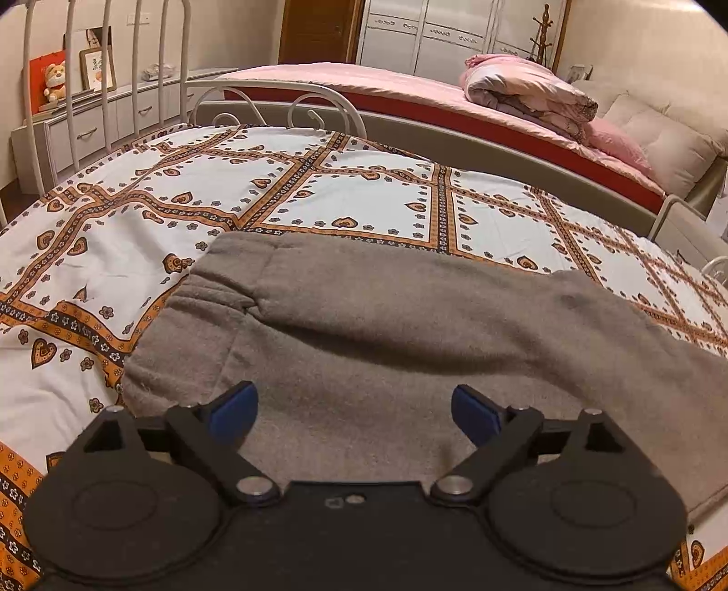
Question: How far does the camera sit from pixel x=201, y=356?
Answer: The depth is 14.3 centimetres.

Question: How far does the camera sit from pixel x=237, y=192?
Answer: The depth is 36.3 centimetres.

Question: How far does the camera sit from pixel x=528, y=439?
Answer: The depth is 7.5 centimetres.

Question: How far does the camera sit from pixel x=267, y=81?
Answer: The depth is 60.2 centimetres.

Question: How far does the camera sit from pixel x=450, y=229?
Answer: The depth is 35.4 centimetres.

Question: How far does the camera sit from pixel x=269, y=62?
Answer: The depth is 322.6 centimetres.

